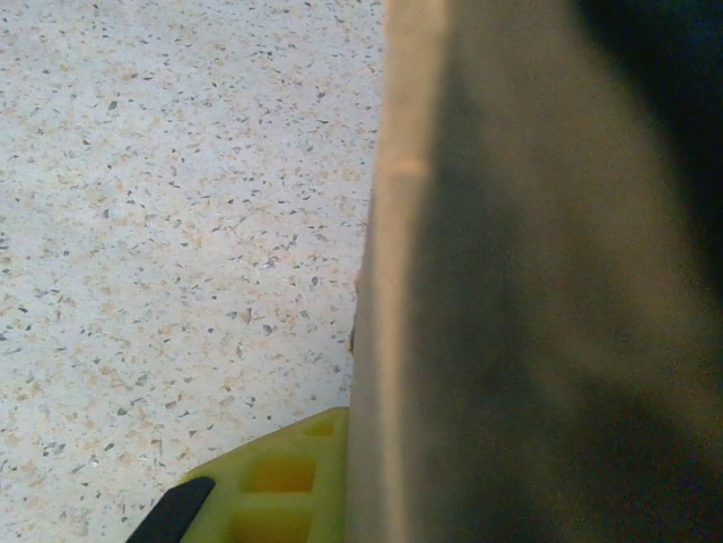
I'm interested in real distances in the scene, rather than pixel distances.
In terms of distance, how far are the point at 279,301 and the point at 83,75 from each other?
149mm

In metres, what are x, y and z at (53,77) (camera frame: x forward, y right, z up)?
(0.203, -0.144, 0.090)

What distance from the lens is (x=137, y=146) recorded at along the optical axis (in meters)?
0.19

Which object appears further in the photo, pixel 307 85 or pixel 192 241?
pixel 307 85

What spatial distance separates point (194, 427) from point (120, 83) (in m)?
0.16

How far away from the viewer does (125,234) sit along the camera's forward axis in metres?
0.17

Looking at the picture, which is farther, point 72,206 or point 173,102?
point 173,102

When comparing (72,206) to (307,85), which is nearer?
(72,206)

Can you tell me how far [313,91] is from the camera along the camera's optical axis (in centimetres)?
21.3

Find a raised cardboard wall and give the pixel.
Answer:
(508, 316)

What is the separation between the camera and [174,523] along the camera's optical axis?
0.175ft

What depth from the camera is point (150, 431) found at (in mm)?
148

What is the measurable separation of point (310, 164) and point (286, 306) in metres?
0.07

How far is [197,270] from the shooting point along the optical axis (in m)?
0.17

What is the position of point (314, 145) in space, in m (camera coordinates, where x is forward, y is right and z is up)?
(0.201, -0.021, 0.057)

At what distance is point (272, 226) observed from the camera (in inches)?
7.18

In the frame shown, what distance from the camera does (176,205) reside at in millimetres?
183

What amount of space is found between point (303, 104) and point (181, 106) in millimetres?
56
